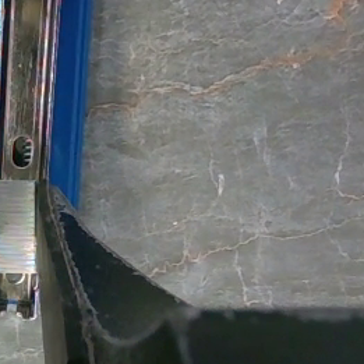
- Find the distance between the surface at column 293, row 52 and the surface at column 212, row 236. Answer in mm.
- 64 mm.
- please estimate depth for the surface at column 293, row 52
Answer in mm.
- 193 mm.
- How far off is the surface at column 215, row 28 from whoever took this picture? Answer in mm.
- 186 mm.
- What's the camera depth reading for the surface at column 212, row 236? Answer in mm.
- 210 mm.
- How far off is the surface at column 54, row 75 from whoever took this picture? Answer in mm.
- 146 mm.
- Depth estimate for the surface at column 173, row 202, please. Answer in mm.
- 203 mm.
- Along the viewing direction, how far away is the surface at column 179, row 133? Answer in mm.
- 196 mm.
